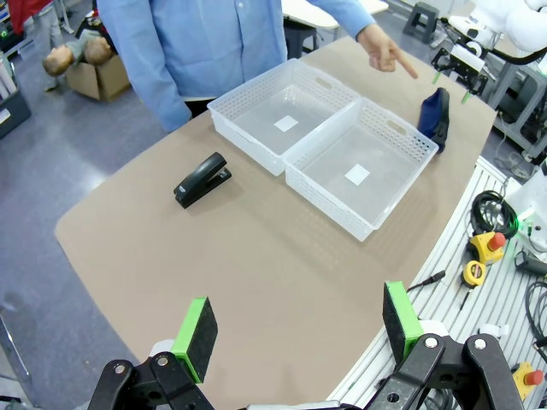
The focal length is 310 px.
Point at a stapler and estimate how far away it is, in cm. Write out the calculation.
Location: (202, 179)
Opposite edges: (175, 197), (225, 162)
Span in the image = sqrt((225 - 175)^2 + (197 - 162)^2) = 61 px
Actual span: about 11.6 cm
Depth = focal length * actual span / span in the image = 310 * 11.6 / 61 = 59.0 cm
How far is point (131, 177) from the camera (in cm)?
60.8
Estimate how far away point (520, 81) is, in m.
2.277
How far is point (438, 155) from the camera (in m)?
0.703
